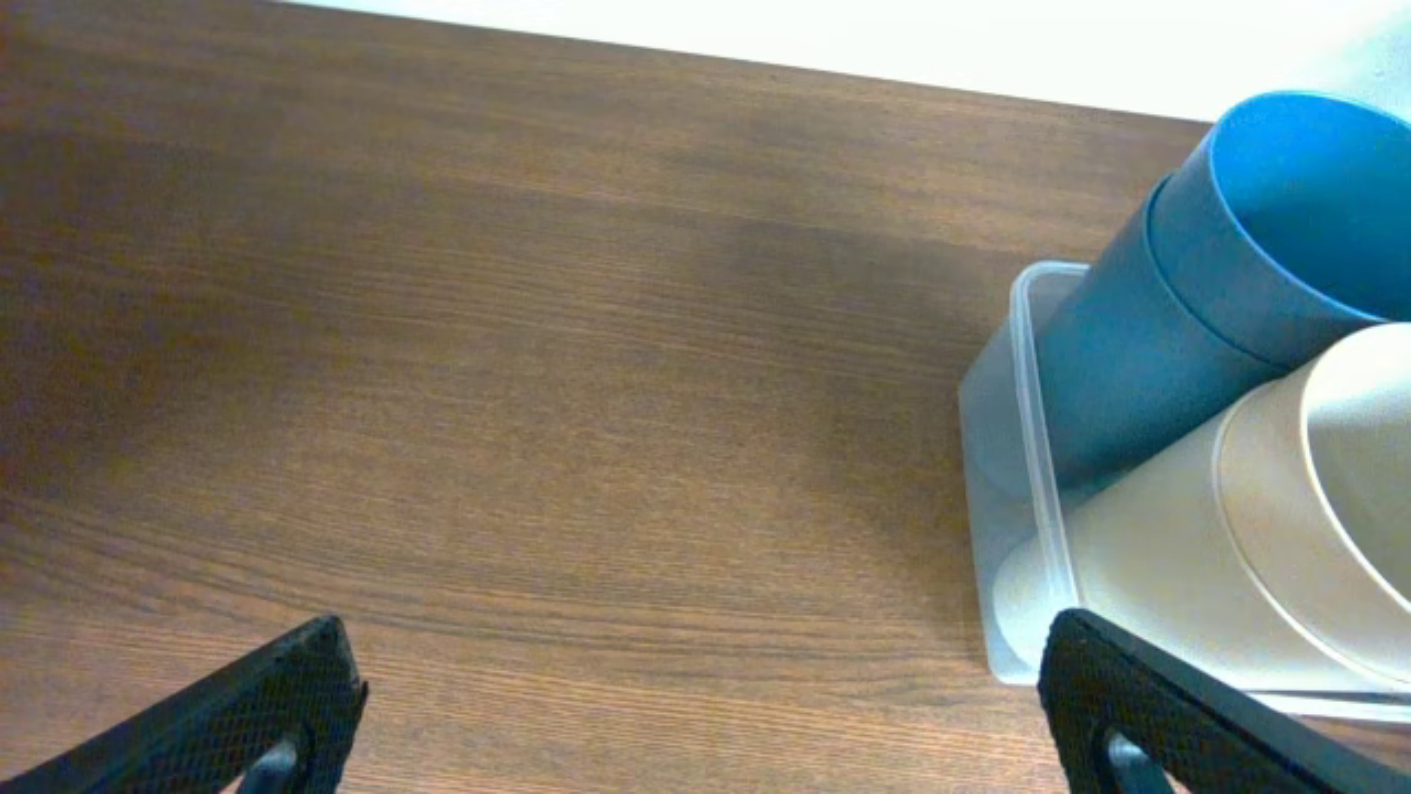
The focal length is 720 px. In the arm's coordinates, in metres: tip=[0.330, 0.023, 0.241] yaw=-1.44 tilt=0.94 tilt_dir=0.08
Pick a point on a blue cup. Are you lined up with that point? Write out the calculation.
Blue cup: at (1282, 212)
Where the gripper would land if lowered straight down: (666, 736)
Offset right in the picture ≈ 0.214 m
Offset up in the picture ≈ 0.165 m
Picture right, in the arm's axes = (cos(yaw), sin(yaw)) = (cos(-1.44), sin(-1.44)) = (0.130, -0.991)
Picture up, in the arm's axes = (-sin(yaw), cos(yaw)) = (0.991, 0.130)
Move = offset right × picture right + offset up × picture up = 0.214 × (0.130, -0.991) + 0.165 × (0.991, 0.130) = (0.191, -0.191) m
Target = tip + move = (0.330, 0.023) + (0.191, -0.191) = (0.521, -0.168) m
Length of the move = √(0.191² + (-0.191)²) = 0.270 m
Lined up (within 0.02 m)? 0.270 ≥ 0.02, so no
